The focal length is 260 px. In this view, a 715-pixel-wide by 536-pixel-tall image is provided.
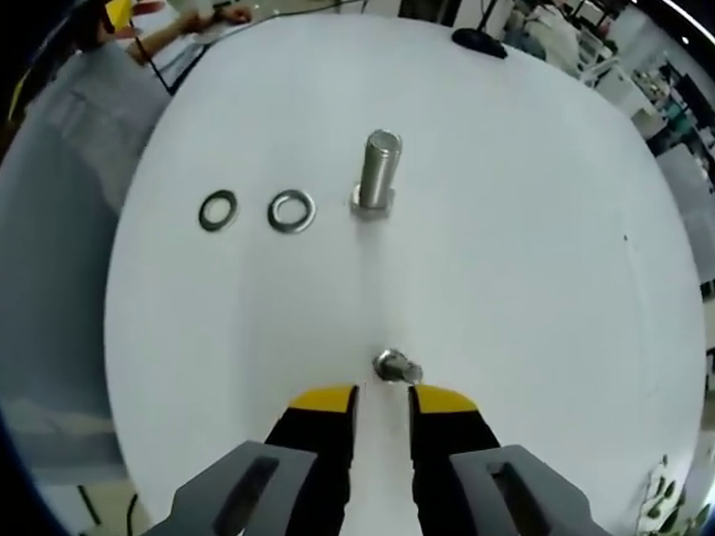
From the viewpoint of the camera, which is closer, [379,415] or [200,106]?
[379,415]

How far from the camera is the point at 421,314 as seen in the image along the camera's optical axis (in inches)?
6.65

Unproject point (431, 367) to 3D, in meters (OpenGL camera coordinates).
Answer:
(0.048, -0.066, -0.159)

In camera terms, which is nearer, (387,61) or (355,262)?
(355,262)

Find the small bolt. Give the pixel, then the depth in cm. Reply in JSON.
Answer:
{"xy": [397, 365], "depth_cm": 15.0}

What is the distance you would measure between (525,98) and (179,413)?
53.7cm

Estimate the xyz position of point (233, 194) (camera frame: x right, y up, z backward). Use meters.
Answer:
(-0.098, 0.058, -0.187)

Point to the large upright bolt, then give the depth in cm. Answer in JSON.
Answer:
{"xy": [376, 174], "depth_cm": 14.4}

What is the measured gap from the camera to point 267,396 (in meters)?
0.147

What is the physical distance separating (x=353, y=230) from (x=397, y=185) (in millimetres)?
53

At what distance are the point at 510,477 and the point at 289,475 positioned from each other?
0.058m

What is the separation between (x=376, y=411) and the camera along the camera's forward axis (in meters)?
0.149

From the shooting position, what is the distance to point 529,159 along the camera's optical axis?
8.87 inches

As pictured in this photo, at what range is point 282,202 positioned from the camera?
0.186m

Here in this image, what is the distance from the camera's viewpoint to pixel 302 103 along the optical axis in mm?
222

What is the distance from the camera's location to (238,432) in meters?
0.137

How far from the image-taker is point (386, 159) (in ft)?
0.429

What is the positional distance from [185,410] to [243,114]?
0.265 metres

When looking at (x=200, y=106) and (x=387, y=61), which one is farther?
(x=387, y=61)
